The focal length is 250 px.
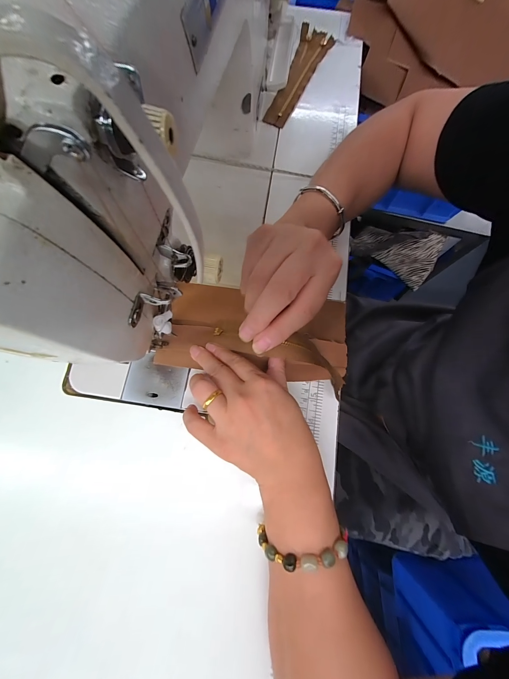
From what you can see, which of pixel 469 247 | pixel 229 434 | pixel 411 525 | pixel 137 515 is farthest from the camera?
pixel 469 247

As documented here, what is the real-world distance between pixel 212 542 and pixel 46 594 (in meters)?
0.20

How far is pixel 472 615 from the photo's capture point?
0.37 metres

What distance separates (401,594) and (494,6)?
104.1 cm

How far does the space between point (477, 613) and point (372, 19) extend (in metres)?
0.93

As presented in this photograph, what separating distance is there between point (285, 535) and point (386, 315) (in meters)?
0.40

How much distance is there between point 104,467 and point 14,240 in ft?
1.48

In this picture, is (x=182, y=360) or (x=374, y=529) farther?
(x=374, y=529)

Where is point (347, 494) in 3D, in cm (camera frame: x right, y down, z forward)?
(11.7, 19.6, 32.1)

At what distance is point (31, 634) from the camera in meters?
0.25

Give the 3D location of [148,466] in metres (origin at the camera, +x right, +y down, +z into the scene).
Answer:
(-0.188, 0.225, 0.449)

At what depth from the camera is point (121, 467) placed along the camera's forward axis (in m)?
0.43

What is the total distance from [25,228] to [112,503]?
448 mm

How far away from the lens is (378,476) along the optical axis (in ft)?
1.12

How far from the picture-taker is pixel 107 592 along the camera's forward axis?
0.995ft

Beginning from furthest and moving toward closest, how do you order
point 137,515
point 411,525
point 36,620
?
point 137,515
point 411,525
point 36,620

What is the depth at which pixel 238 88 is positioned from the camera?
10.36 inches

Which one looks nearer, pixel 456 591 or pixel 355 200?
pixel 355 200

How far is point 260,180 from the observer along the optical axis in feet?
1.13

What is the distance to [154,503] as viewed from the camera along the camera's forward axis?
1.360ft

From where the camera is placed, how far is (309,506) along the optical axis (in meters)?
0.20

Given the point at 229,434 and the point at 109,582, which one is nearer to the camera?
the point at 229,434

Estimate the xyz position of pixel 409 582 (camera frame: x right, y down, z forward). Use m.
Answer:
(0.287, 0.450, 0.469)
